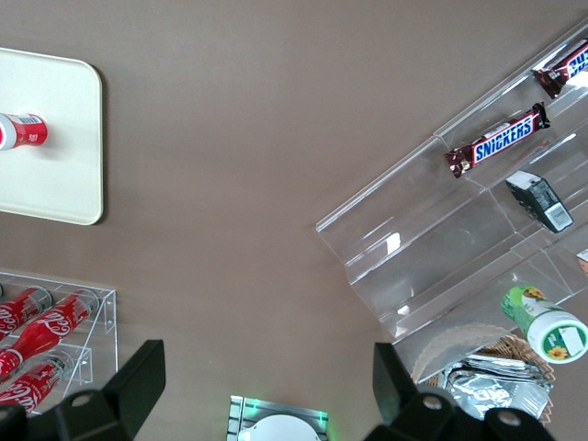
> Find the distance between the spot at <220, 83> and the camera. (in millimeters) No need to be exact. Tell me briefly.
Close to 536 mm.
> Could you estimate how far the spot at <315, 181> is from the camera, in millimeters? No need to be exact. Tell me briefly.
I'd say 573 mm.
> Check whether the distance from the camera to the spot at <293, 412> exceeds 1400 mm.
No
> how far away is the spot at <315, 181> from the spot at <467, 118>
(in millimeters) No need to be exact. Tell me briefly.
237 mm
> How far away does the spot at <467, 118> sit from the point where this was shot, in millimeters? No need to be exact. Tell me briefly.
The camera is 528 mm from the spot at <467, 118>.
